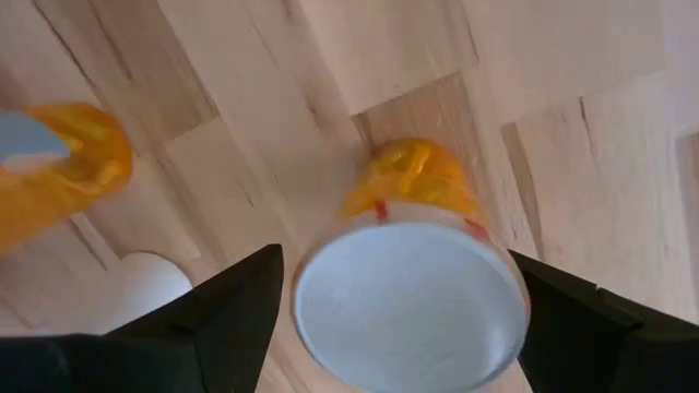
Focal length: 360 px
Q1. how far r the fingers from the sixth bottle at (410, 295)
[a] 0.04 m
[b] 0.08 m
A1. [a]

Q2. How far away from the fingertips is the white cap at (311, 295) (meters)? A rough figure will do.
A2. 0.04 m

